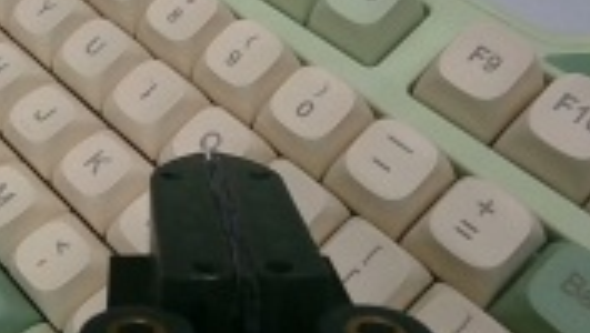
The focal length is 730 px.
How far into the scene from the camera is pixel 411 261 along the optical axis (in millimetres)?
132

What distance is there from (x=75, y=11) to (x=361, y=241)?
0.09m

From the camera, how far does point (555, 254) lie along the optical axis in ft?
0.42

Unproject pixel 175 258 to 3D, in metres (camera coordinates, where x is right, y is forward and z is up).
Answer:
(-0.013, 0.076, -0.010)

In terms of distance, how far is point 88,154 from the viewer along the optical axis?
0.475 feet

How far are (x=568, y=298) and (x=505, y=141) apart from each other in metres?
0.03

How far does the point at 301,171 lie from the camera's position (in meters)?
0.14

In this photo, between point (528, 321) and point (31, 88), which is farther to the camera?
point (31, 88)

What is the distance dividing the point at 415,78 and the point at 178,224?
8.6 centimetres

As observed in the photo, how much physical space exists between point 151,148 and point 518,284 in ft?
0.24

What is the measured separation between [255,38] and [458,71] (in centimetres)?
4.0

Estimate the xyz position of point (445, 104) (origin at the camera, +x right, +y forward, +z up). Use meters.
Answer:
(0.028, 0.149, 0.012)

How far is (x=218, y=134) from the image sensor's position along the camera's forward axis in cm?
14.6

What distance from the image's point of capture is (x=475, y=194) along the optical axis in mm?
135

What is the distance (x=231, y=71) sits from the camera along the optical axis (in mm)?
151

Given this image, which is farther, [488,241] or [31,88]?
[31,88]

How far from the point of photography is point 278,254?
78 millimetres

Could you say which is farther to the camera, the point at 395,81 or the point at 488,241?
the point at 395,81

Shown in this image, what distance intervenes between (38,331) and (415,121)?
0.274 ft

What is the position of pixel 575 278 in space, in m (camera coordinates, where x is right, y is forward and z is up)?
(0.043, 0.127, -0.018)

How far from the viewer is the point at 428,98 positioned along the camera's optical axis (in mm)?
152
